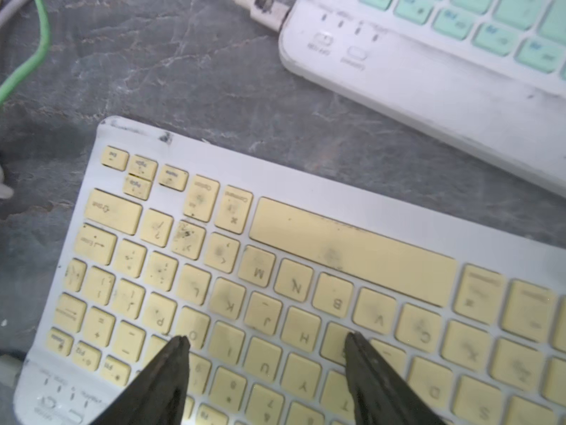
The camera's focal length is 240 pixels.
Ranking pixel (213, 24) and pixel (118, 406) by depth, the farther comes out as pixel (213, 24).
Going straight from pixel (213, 24) to pixel (504, 355) covers 18 cm.
From the lens, the cream-keyed wireless keyboard @ (339, 236) is about 10 cm away.
The depth of pixel (458, 235) is 10 cm.
Pixel (464, 282) lies at roughly 10 cm from the camera.
The distance from the camera to pixel (233, 326) is 11 cm.
